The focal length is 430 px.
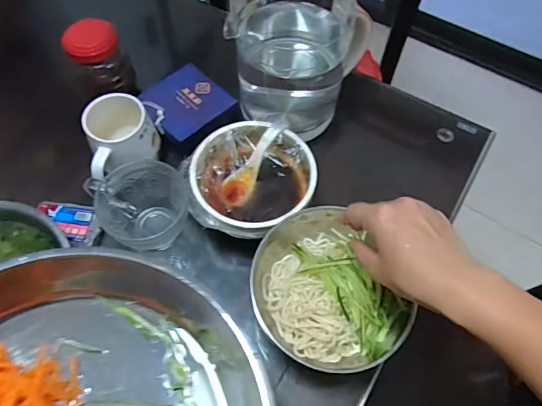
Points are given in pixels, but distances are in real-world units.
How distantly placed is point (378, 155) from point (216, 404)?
19.20 inches

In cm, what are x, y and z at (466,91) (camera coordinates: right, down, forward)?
(83.5, -47.6, 184.5)

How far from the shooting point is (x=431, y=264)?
0.333 m

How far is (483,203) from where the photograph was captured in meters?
2.141

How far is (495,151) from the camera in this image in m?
2.043

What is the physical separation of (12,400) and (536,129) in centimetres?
214.6

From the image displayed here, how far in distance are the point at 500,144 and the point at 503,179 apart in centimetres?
16.6

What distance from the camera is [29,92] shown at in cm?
112.7

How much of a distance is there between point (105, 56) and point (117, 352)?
0.421m

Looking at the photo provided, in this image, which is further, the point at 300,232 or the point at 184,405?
the point at 300,232

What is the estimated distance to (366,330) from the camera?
0.456 meters

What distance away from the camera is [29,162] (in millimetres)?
1189

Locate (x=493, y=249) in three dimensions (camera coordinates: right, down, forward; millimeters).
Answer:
(767, 160, 1491)

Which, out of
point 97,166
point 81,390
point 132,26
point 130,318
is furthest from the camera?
point 132,26

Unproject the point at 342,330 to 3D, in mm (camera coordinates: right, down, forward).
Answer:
(76, 137, 459)

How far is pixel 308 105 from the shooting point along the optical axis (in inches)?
24.92

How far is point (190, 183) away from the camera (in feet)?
1.690

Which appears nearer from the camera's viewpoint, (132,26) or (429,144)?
(429,144)

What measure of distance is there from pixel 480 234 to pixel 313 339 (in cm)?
124.4

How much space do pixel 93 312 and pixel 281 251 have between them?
22.7cm

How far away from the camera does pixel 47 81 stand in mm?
1155

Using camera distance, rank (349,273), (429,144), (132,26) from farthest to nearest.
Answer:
(132,26)
(429,144)
(349,273)
